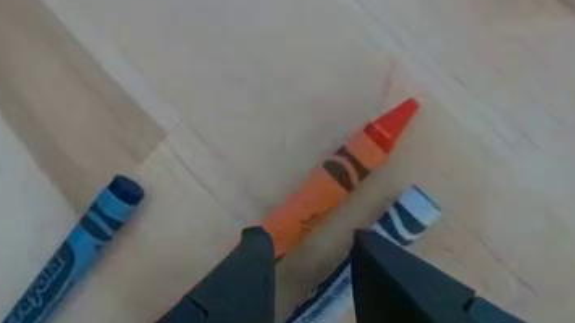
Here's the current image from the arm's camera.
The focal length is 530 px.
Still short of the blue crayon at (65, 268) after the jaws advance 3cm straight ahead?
No
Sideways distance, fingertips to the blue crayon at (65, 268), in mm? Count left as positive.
+59
